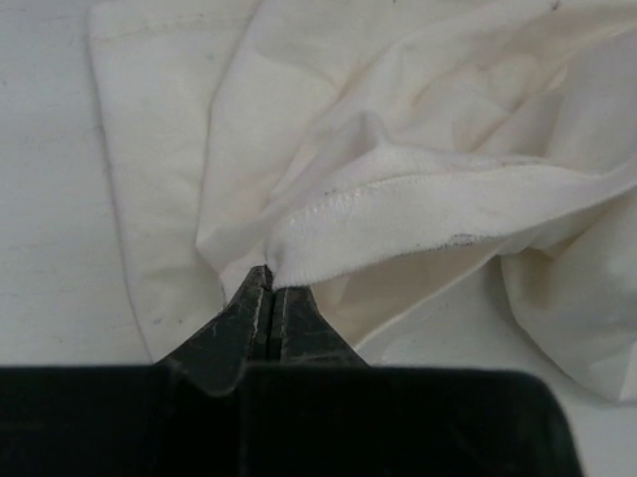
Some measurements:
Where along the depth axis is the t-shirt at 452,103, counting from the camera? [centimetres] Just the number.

21.7

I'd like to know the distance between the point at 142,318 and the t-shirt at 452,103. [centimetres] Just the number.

16.5

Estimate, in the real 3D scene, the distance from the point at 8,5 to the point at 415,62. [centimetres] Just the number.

19.3

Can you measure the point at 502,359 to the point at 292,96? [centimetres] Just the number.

16.3

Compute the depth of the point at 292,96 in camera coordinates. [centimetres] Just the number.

22.6

